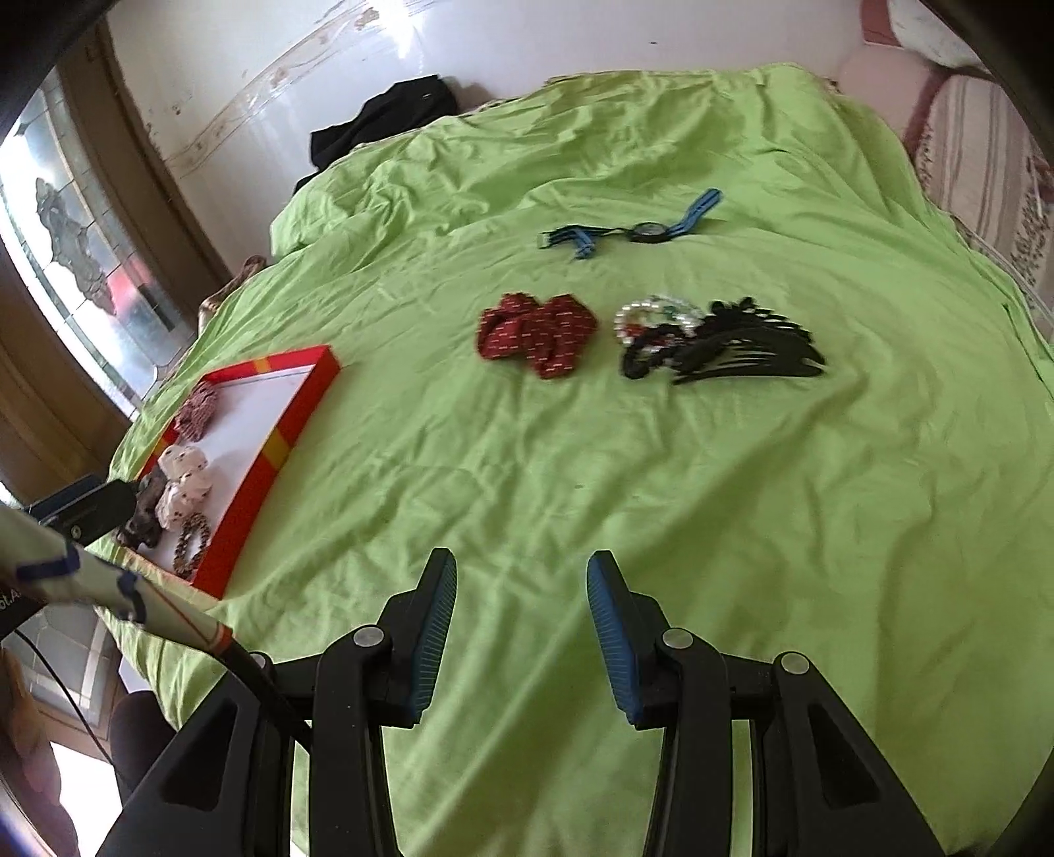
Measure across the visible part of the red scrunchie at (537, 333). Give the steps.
Real size ≈ 8.3 cm
Edges: (482, 312), (586, 346)
Size in pixels = √((586 − 482)² + (346 − 312)²) = 109 px
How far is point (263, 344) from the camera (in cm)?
48.7
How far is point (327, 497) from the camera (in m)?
0.273
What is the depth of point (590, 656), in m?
0.158
